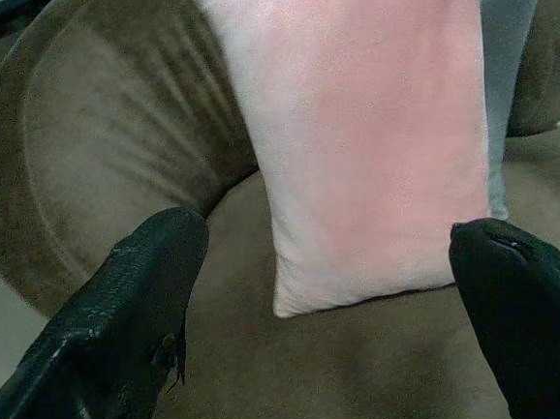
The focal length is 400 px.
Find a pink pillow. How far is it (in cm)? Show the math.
Position in the image: (354, 62)
Edges: (253, 144), (484, 97)
Span in the image = √((484 − 253)² + (144 − 97)²) = 236 px
Actual span ≈ 24.1 cm
Depth = focal length × actual span / span in the image = 400 × 24.1 / 236 = 40.8 cm
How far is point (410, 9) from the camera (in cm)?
35.9
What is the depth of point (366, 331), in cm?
50.7
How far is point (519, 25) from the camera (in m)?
0.482
